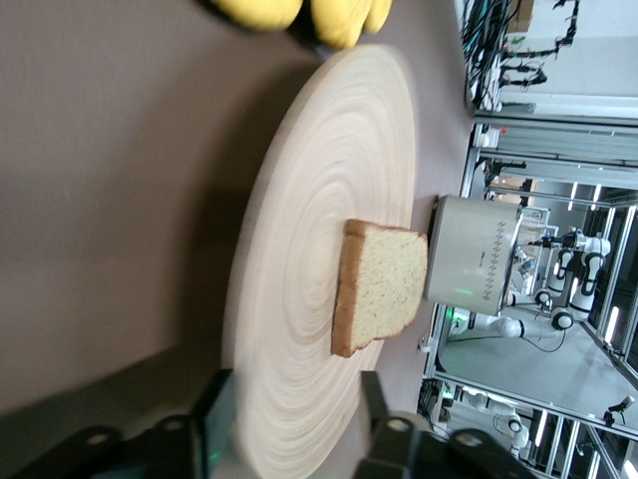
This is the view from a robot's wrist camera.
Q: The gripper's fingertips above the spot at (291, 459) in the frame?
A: Yes.
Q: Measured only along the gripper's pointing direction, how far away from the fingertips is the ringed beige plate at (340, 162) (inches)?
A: Approximately 4.3 inches.
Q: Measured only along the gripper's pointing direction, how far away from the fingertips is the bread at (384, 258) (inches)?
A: Approximately 6.9 inches.
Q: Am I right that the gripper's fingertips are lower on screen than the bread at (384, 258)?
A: Yes.
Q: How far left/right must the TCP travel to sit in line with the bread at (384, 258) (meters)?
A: Just about 0.064 meters right.
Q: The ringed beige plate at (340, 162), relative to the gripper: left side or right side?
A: From what I can see, right.
